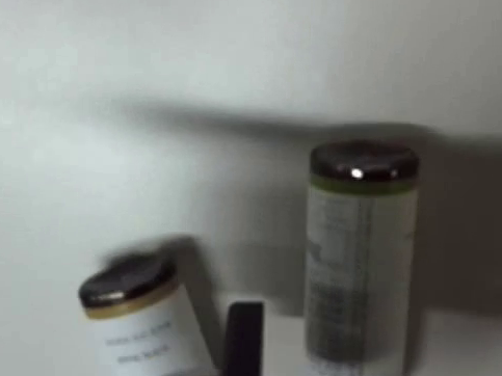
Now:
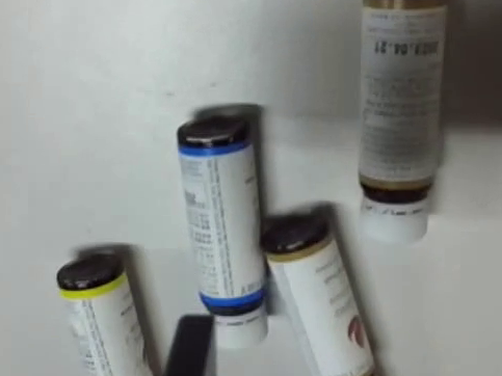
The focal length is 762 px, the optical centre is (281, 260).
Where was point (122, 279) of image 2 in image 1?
out of view
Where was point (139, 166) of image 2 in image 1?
out of view
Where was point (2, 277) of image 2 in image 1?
out of view
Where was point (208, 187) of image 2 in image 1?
out of view
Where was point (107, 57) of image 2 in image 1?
out of view
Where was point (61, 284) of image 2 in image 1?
out of view
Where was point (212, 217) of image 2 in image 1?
out of view
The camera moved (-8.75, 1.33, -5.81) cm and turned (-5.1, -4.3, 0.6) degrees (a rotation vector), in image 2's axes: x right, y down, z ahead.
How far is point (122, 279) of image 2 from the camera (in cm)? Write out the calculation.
Match in image 1: out of view, so can't triangulate
Depth ≈ 27.3 cm
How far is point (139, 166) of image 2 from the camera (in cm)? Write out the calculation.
Match in image 1: out of view, so can't triangulate
Depth ≈ 26.6 cm
